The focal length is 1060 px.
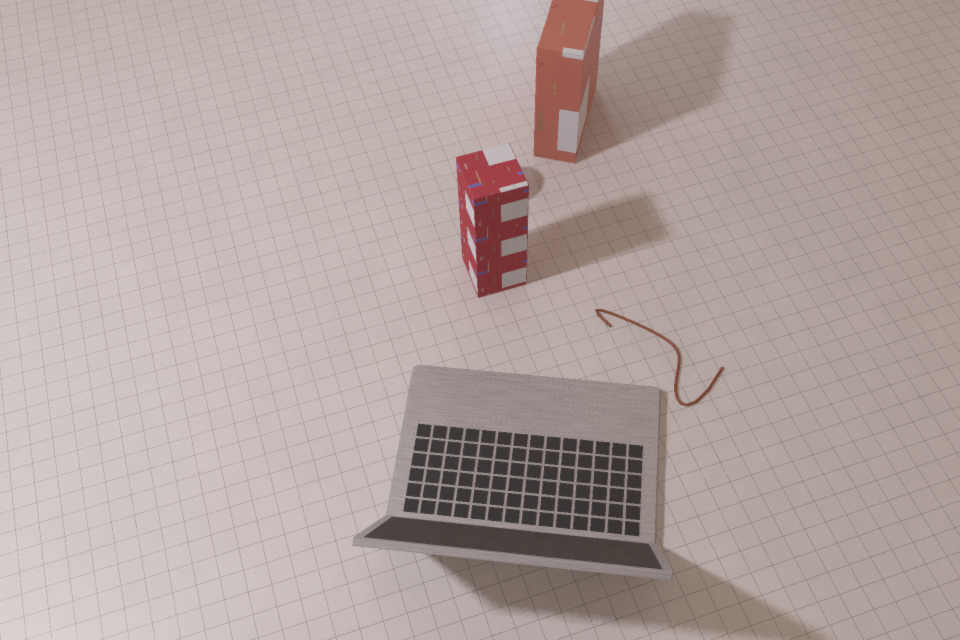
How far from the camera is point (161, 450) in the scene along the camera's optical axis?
1254mm

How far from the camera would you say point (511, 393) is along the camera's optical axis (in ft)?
4.172

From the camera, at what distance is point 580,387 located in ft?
4.180

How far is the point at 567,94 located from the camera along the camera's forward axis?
4.527 feet

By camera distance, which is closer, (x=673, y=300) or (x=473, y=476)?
(x=473, y=476)

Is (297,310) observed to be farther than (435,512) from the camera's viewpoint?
Yes

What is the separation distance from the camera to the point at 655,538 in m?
1.168

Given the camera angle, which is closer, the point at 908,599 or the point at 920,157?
the point at 908,599

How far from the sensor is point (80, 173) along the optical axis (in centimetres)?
149.7

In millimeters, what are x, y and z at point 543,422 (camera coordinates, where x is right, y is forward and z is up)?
(75, 1249, -120)

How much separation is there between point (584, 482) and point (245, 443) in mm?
401

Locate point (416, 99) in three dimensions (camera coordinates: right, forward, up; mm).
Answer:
(-93, 1561, 324)

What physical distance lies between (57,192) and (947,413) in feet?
3.924

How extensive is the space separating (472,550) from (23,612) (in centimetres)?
52.0

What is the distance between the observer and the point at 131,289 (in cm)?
138.4

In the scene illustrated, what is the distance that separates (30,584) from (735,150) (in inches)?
41.47

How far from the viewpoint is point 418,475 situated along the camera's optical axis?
47.81 inches
